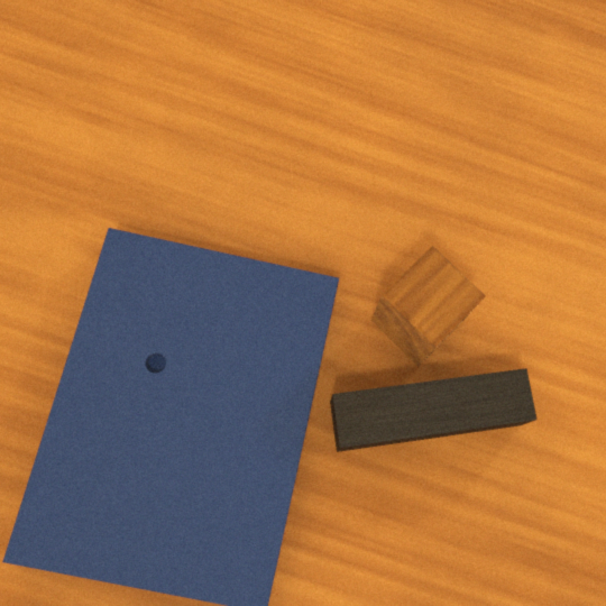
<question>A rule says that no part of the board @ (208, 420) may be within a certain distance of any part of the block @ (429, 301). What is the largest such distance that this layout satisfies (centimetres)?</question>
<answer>2</answer>
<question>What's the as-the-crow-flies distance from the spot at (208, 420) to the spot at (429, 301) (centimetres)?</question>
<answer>10</answer>
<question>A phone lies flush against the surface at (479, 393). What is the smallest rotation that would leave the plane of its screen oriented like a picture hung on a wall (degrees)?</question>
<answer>90</answer>
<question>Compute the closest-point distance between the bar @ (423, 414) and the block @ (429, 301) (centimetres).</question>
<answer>1</answer>
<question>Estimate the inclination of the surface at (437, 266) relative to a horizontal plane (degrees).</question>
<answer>0</answer>
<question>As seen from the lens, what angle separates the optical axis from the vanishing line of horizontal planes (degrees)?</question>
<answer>75</answer>
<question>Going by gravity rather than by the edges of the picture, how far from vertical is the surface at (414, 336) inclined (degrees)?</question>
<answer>0</answer>
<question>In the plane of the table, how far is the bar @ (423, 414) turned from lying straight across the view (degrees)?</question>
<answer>7</answer>
